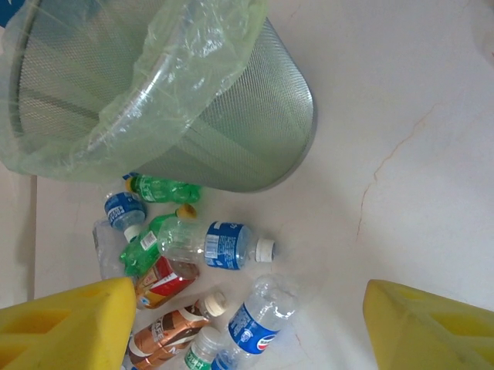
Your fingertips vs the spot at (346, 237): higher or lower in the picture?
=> lower
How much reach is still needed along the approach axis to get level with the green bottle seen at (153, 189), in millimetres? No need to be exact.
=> 372
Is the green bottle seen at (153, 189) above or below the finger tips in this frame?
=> above
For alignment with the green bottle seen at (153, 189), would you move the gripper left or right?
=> left
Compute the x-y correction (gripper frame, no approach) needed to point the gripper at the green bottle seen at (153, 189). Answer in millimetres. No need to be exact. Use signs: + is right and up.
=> -157, -158
